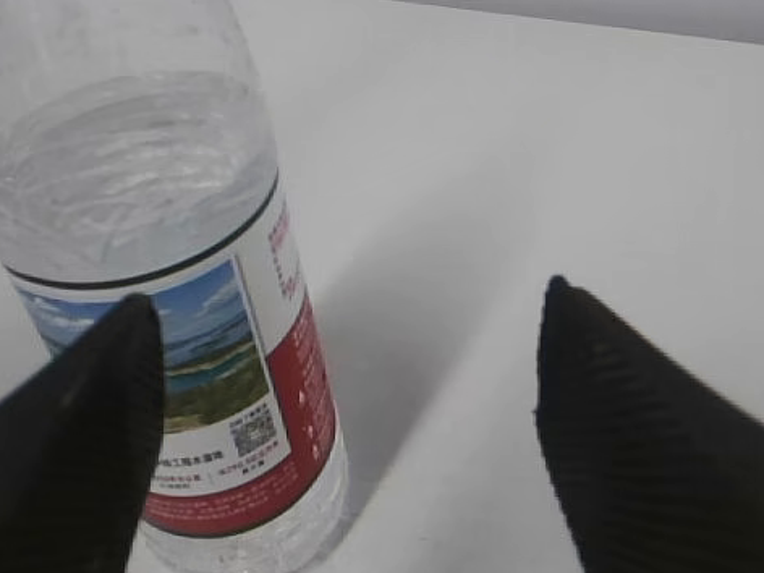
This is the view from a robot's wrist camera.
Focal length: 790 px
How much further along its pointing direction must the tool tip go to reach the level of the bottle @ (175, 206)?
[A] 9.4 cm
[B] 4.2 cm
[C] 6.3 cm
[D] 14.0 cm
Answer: [B] 4.2 cm
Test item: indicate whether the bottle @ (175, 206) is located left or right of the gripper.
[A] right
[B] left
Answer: [B] left
